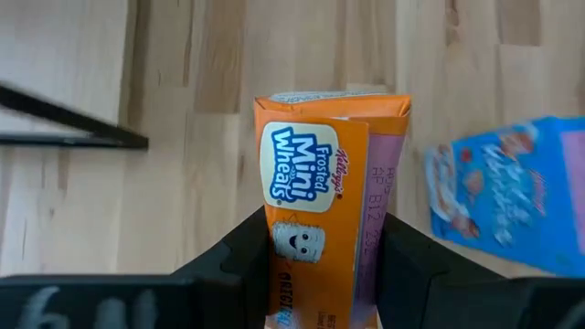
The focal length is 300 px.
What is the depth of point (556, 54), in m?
0.244
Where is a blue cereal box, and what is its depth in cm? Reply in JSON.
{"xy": [506, 174], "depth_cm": 16.1}
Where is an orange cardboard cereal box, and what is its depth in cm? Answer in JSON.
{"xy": [330, 133], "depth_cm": 6.5}
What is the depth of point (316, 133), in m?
0.065
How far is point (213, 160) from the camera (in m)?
0.230
